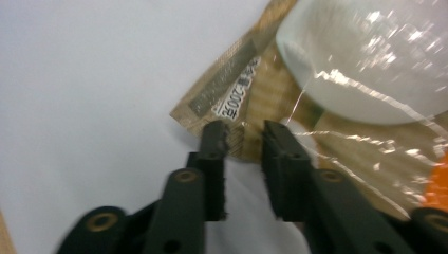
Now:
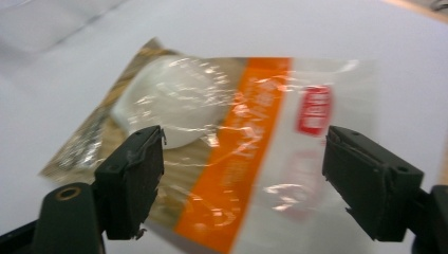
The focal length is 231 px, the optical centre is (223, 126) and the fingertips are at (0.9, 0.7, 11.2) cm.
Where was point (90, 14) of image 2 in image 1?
out of view
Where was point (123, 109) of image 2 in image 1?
[293, 42]
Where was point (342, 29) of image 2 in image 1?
out of view
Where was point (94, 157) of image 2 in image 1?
[237, 106]
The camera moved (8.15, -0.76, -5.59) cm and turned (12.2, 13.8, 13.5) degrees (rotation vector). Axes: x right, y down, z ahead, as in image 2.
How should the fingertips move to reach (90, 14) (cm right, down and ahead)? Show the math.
Match in image 1: out of view, so can't triangulate
Depth by eye ≈ 25.2 cm
Right of the camera ≈ -14.7 cm
Down from the camera ≈ -12.4 cm
Offset = (right, down, depth) - fingertips = (-14.7, -12.4, 25.2) - (0.9, 0.7, 11.2) = (-15.6, -13.1, 14.0) cm
If I closed now, would that point be between the fingertips? no
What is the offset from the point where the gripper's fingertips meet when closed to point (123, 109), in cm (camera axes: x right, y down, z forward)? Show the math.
Match in image 1: (293, 42)
Lens distortion: small
With the camera's turn undone = (293, 42) rotated by (-12.2, -13.8, -13.5) degrees = (220, 90)
Disparity in x = 220 - 123 = 97 px
Pixels from centre = 220 - 223 = -3 px
Depth = (focal length · move right - pixels from centre · move ahead) / disparity = (231 · 8.15 - (-3) · (-5.59)) / 97 = (1882.65 - 16.77) / 97 = 1865.88 / 97 = 19.2 cm
Right of the camera = (x - centre x) · depth / focal length = (123 - 223) · 19.2 / 231 = -8.3 cm
Down from the camera = (y - centre y) · depth / focal length = (109 - 126) · 19.2 / 231 = -1.4 cm
Offset = (right, down, depth) - fingertips = (-8.3, -1.4, 19.2) - (0.9, 0.7, 11.2) = (-9.2, -2.1, 8.0) cm
If I closed now, would that point be between the fingertips? no
